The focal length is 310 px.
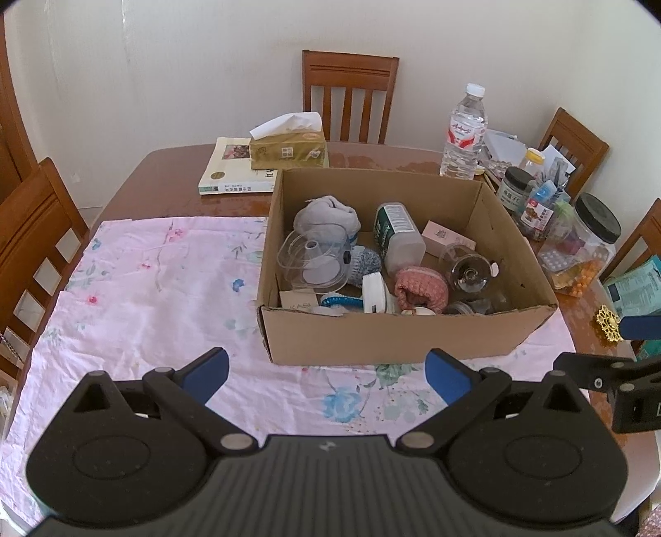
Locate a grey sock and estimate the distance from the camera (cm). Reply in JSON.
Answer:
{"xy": [326, 215], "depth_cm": 37.9}

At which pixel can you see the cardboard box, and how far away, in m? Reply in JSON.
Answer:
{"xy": [397, 335], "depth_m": 0.258}

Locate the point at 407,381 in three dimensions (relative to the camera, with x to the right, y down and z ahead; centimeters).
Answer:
(8.6, 11.0, 30.6)

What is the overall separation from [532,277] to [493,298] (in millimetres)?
85

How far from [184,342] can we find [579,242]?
0.544 meters

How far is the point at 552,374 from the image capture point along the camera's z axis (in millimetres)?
77

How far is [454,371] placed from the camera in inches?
4.11

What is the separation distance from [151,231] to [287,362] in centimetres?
31.0

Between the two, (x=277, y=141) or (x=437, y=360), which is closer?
(x=437, y=360)

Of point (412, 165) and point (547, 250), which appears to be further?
point (412, 165)

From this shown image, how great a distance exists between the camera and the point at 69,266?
37.3cm

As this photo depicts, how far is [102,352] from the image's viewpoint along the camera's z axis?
0.292m

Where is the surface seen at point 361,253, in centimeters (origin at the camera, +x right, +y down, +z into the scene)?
(4.0, -2.9, 36.1)

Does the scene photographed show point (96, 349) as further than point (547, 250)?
No

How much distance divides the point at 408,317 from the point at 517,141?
4.382ft

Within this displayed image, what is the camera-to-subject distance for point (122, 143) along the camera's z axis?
122.1 centimetres

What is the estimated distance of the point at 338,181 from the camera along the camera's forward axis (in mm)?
386

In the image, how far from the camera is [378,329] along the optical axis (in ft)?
0.816

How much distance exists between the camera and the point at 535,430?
0.054 metres
